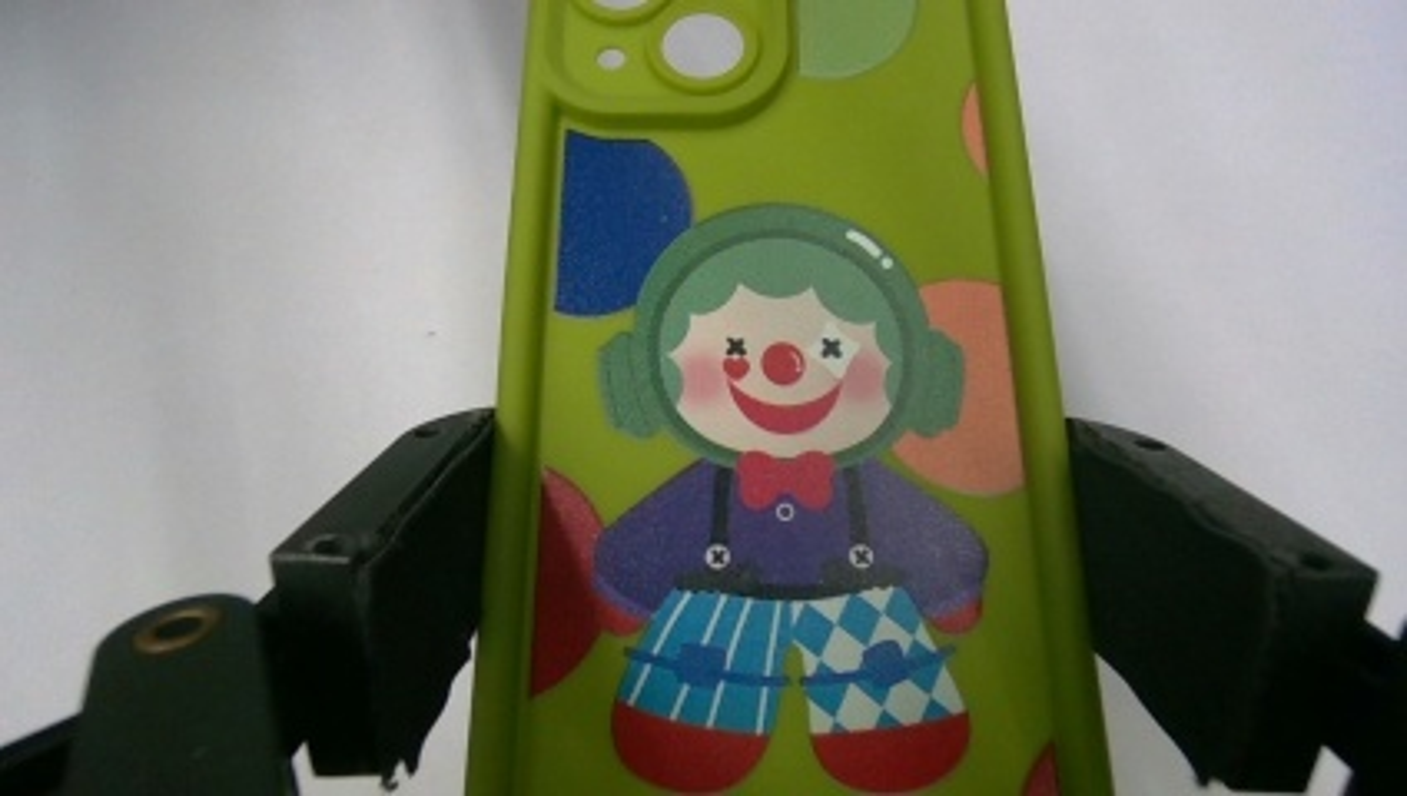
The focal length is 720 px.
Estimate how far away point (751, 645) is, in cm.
7.6
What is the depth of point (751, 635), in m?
0.077
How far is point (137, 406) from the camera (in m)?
0.174
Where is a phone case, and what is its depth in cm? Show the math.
Position in the image: (784, 595)
Edge pixels: (499, 398), (1056, 398)
Apparent span = 1056 - 499 = 557 px
Physical span ≈ 6.4 cm
Distance = focal length · physical span / apparent span = 720 · 6.4 / 557 = 8.3 cm
